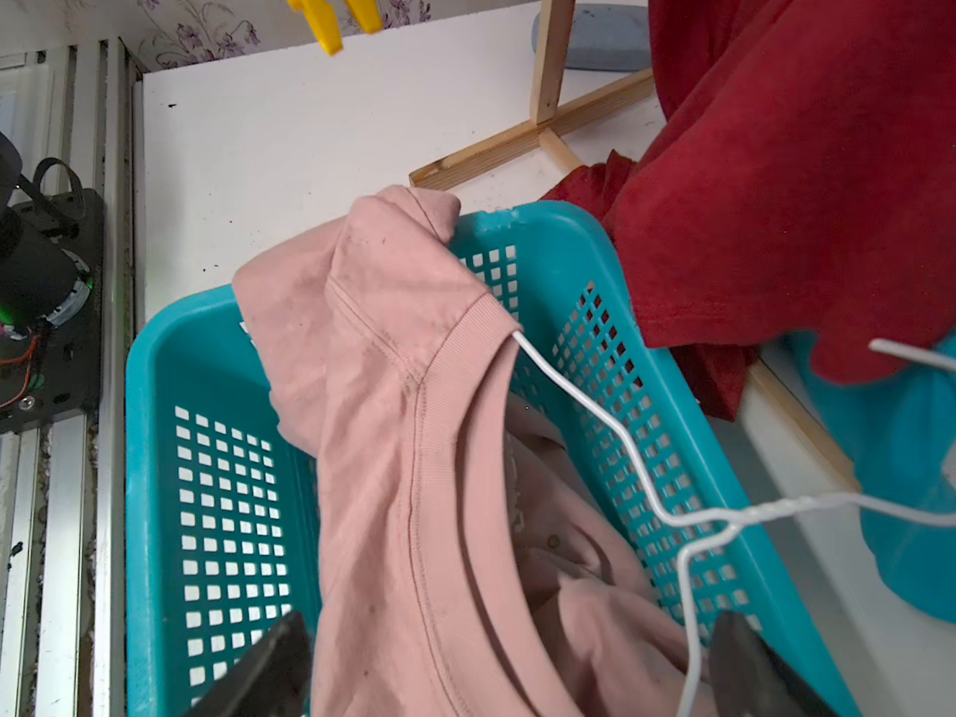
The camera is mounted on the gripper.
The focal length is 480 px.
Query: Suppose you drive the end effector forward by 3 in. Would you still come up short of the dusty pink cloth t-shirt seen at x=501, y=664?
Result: no
